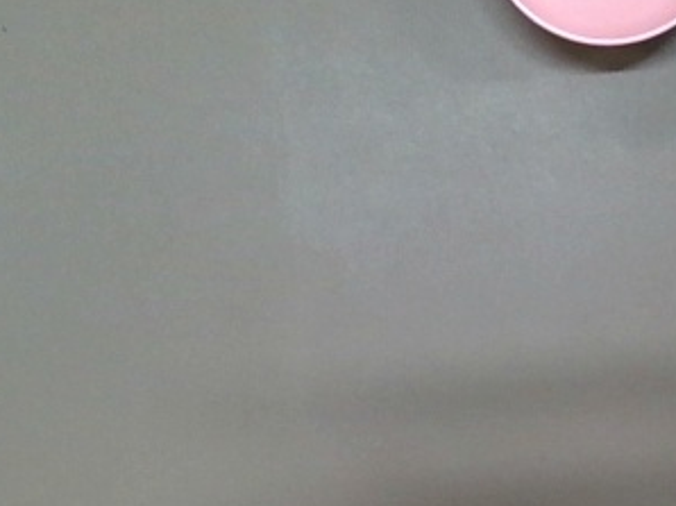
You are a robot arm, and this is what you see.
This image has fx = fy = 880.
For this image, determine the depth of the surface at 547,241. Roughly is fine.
52 cm
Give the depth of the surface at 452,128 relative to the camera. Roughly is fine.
53 cm
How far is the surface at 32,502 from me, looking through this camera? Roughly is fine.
59 cm
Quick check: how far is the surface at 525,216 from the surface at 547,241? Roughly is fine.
2 cm
